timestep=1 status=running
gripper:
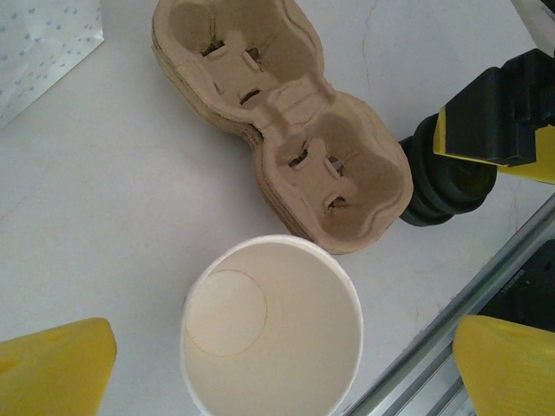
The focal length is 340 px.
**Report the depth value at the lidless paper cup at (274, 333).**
Around 239 mm

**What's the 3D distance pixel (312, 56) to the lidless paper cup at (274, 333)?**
Around 200 mm

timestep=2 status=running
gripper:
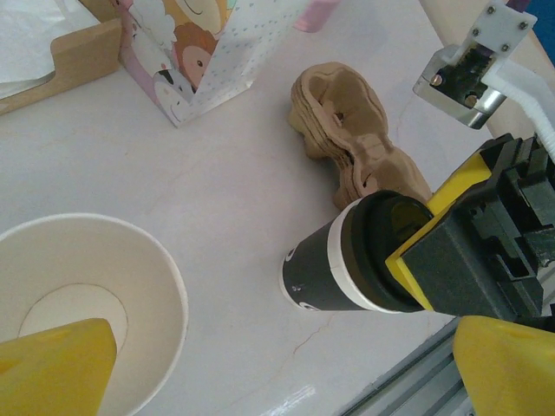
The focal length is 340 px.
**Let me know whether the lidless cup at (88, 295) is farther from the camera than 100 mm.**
Yes

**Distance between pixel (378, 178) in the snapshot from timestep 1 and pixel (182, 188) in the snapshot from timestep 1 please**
Around 152 mm

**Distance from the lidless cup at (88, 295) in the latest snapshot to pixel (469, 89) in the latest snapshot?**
Around 258 mm

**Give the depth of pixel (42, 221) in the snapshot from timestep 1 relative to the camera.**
Around 219 mm

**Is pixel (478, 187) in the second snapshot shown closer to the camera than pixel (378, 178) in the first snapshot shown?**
Yes

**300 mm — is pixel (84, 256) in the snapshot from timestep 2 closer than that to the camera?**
Yes

